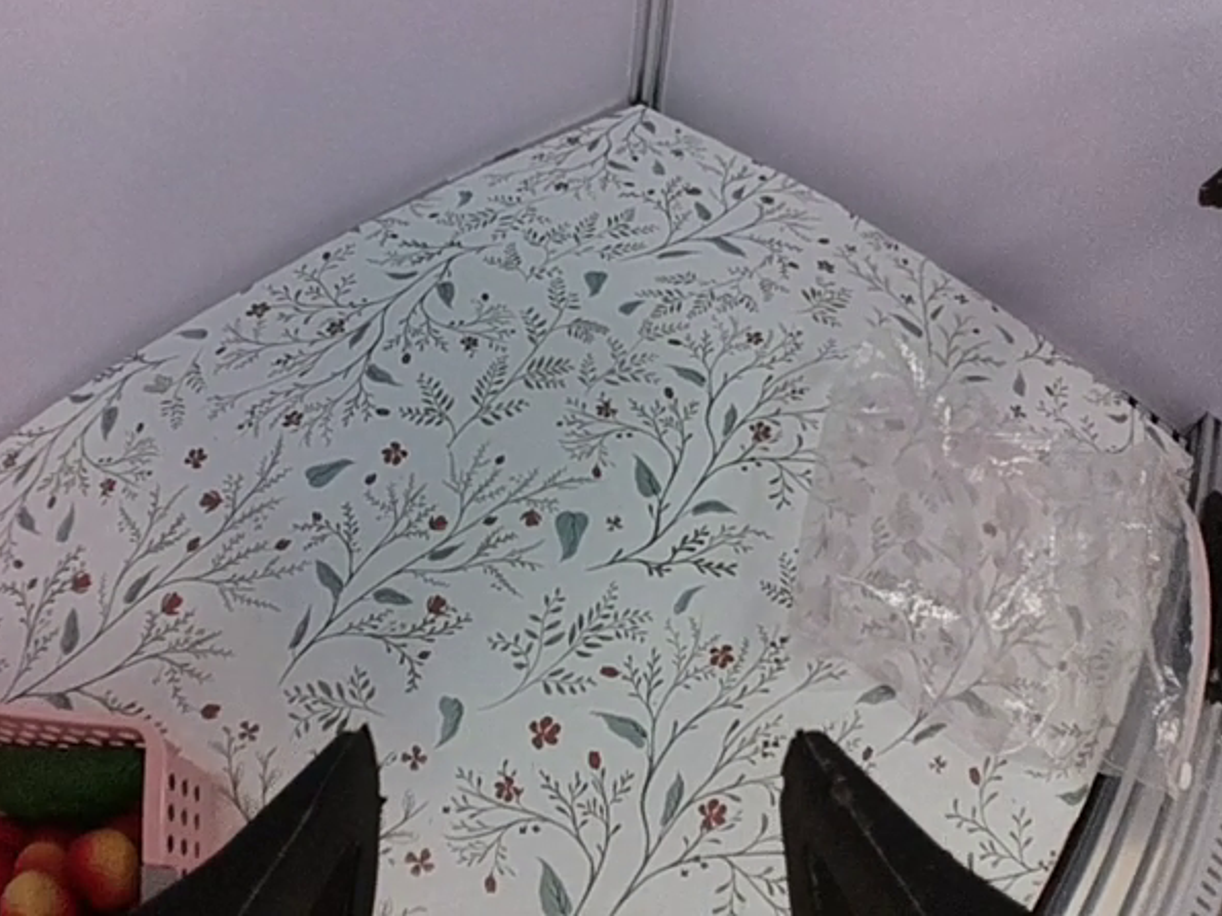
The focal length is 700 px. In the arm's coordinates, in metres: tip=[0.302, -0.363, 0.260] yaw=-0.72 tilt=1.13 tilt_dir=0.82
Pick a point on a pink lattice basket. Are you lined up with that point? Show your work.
Pink lattice basket: pixel (181, 797)
Going straight down, the gripper lands at: (545, 858)
Error right in the picture ≈ -0.172 m
Error up in the picture ≈ 0.005 m
Picture right, in the arm's axes = (cos(yaw), sin(yaw)) = (cos(-0.72), sin(-0.72)) = (0.752, -0.659)
Picture up, in the arm's axes = (-sin(yaw), cos(yaw)) = (0.659, 0.752)
Move = error right · picture right + error up · picture up = -0.172 · (0.752, -0.659) + 0.005 · (0.659, 0.752) = (-0.126, 0.117) m
Target = tip + move = (0.302, -0.363) + (-0.126, 0.117) = (0.176, -0.246) m
Distance to move = √((-0.126)² + 0.117²) = 0.172 m
Lined up (within 0.02 m)? 0.172 ≥ 0.02, so no
